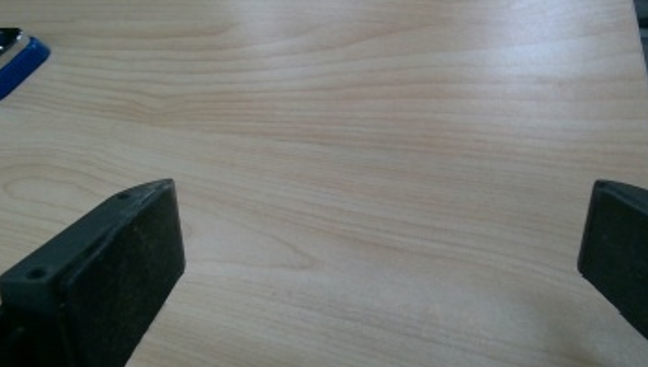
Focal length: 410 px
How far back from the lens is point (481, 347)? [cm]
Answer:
~10.6 cm.
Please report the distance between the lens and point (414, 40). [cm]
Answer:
~19.1 cm.
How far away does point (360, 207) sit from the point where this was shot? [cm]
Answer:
~14.1 cm.
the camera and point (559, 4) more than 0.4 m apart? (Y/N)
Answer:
N.
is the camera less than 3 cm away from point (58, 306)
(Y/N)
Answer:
N.
